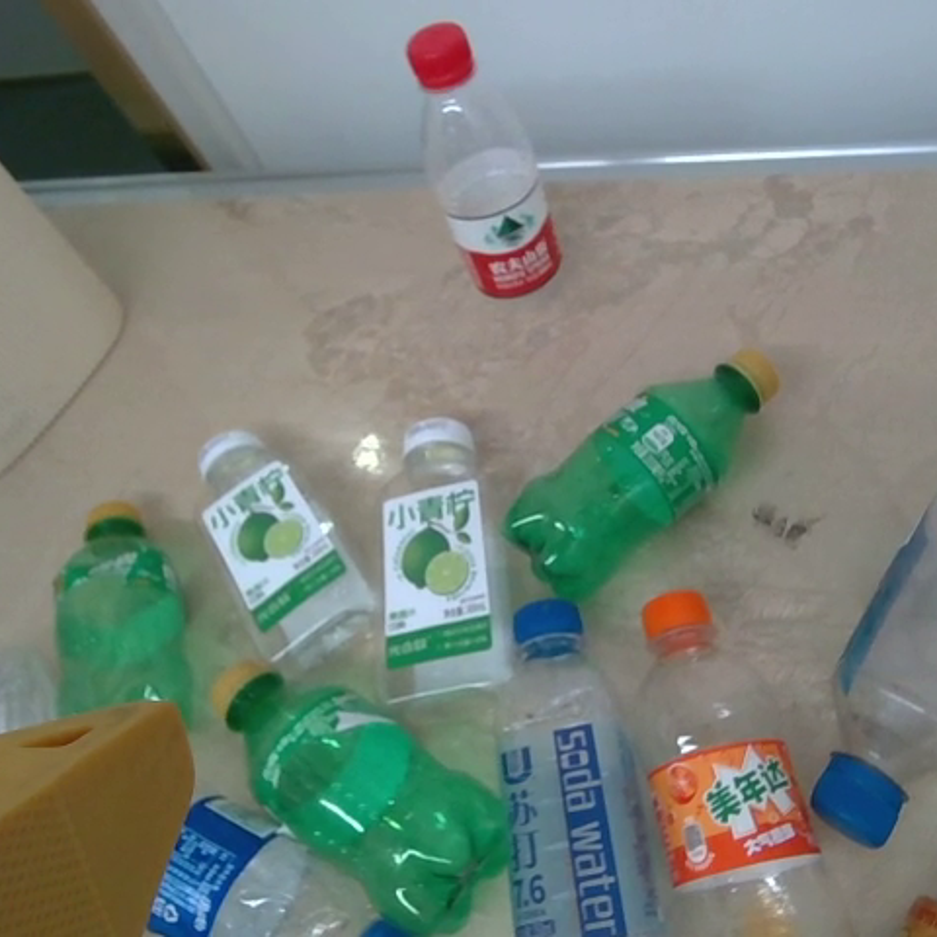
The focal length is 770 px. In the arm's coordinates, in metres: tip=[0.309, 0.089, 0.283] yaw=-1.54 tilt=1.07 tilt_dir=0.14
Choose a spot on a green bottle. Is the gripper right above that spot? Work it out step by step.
Green bottle: at (631, 479)
Spot straight below the gripper: (700, 894)
Gap right in the picture ≈ -0.017 m
Gap up in the picture ≈ 0.173 m
Picture right, in the arm's axes = (cos(yaw), sin(yaw)) = (cos(-1.54), sin(-1.54)) = (0.031, -1.000)
Picture up, in the arm's axes = (-sin(yaw), cos(yaw)) = (1.000, 0.031)
Move = gap right * picture right + gap up * picture up = -0.017 * (0.031, -1.000) + 0.173 * (1.000, 0.031) = (0.172, 0.022) m
Goal = tip + move = (0.309, 0.089) + (0.172, 0.022) = (0.481, 0.111) m
Distance to move = sqrt(0.172^2 + 0.022^2) = 0.173 m
Lined up (within 0.02 m)? 0.173 >= 0.02, so no
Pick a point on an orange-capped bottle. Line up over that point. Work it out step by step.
Orange-capped bottle: at (725, 770)
Spot straight below the gripper: (700, 894)
Gap right in the picture ≈ 0.013 m
Gap up in the picture ≈ 0.040 m
Picture right, in the arm's axes = (cos(yaw), sin(yaw)) = (cos(-1.54), sin(-1.54)) = (0.031, -1.000)
Picture up, in the arm's axes = (-sin(yaw), cos(yaw)) = (1.000, 0.031)
Move = gap right * picture right + gap up * picture up = 0.013 * (0.031, -1.000) + 0.040 * (1.000, 0.031) = (0.040, -0.012) m
Goal = tip + move = (0.309, 0.089) + (0.040, -0.012) = (0.349, 0.077) m
Distance to move = sqrt(0.040^2 + (-0.012)^2) = 0.042 m
Lined up to begin with (within 0.02 m)? 0.042 >= 0.02, so no
